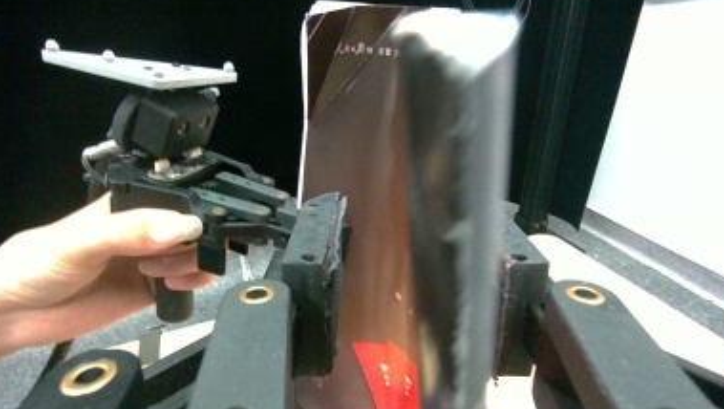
farther from viewpoint the spot at pixel <625, 104> vs the spot at pixel <398, 2> = spot at pixel <625, 104>
3D distance between the spot at pixel <92, 64> and the spot at pixel <107, 281> (feet) = 0.5
lens-to-spot at pixel <512, 153> distance (feet) = 5.1
estimated depth of the spot at pixel <92, 64> (feet) = 0.7
the spot at pixel <625, 104>–the spot at pixel <604, 0> distance (feet) = 1.3
camera range to the spot at pixel <107, 281> (feet) = 0.9
the spot at pixel <644, 184> depth estimate (feet) = 4.7
spatial distance the spot at pixel <512, 153> to the spot at pixel <398, 2> (feet) = 2.3
